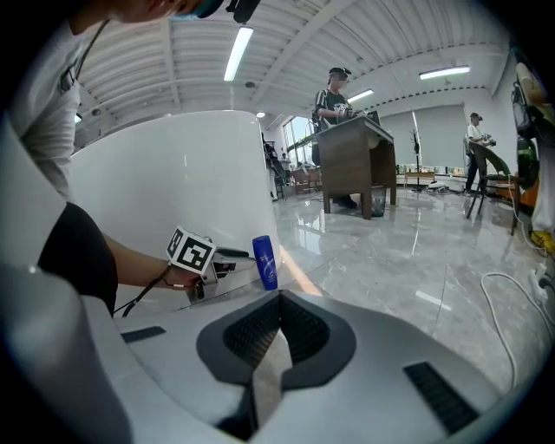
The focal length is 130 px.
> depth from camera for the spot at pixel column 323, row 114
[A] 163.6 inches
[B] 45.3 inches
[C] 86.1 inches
B
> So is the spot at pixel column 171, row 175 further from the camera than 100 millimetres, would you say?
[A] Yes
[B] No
A
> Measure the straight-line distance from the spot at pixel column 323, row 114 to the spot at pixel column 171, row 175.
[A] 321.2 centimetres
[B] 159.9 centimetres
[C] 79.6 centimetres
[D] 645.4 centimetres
B
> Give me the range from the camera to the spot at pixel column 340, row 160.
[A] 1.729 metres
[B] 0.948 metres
B
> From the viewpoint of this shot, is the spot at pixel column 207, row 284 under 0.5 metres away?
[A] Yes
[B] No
A
